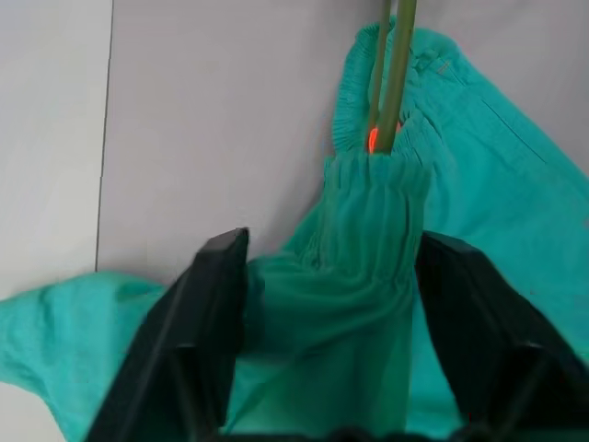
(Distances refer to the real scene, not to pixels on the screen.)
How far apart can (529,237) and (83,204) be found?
0.297m

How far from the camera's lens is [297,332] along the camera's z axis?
85 millimetres

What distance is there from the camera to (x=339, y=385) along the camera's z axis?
83 millimetres

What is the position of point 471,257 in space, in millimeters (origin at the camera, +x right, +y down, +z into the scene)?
(37, 7, 76)

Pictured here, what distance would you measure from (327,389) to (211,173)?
0.637 ft

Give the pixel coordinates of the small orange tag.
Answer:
(372, 140)

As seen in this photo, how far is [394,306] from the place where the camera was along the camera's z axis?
0.281 feet

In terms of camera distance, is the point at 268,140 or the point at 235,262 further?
the point at 268,140

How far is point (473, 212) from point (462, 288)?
0.521 ft

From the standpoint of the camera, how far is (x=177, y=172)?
0.256 meters

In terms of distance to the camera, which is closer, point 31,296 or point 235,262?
point 235,262

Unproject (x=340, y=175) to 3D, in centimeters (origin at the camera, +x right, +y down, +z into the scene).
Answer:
(1.1, -1.2, 8.9)

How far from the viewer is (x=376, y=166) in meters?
0.084

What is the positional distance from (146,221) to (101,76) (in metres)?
0.132

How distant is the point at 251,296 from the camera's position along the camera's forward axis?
87 millimetres

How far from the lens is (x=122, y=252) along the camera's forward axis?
250mm

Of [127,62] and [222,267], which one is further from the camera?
[127,62]

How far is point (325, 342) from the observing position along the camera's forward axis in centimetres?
8.4
